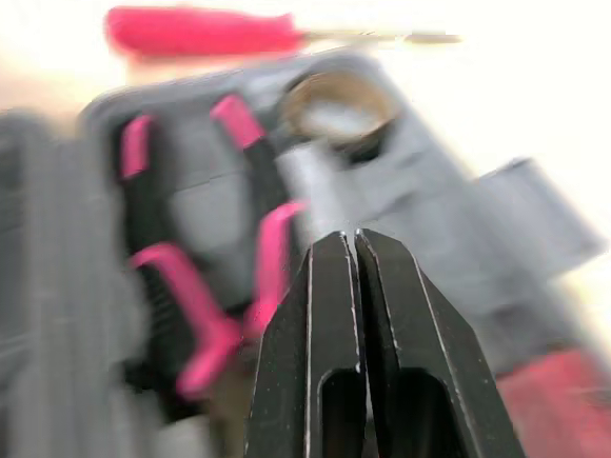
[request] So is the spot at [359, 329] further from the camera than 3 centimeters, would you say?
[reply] Yes.
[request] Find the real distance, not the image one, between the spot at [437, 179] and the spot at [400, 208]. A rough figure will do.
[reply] Approx. 2 centimeters.
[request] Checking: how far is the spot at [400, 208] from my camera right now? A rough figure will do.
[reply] Approx. 14 centimeters.
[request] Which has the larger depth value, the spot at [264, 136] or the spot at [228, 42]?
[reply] The spot at [228, 42].
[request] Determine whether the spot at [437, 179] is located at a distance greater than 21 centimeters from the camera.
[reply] No.
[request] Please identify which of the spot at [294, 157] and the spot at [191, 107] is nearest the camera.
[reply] The spot at [294, 157].
